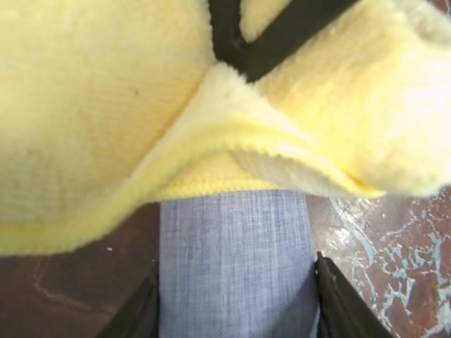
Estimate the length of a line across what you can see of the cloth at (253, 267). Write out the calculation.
Real size: about 5.5 cm
Edges: (159, 267), (314, 267)
Apparent size = 314 - 159 = 155 px
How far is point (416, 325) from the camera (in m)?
0.109
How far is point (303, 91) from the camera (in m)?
0.059
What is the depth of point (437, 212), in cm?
12.1
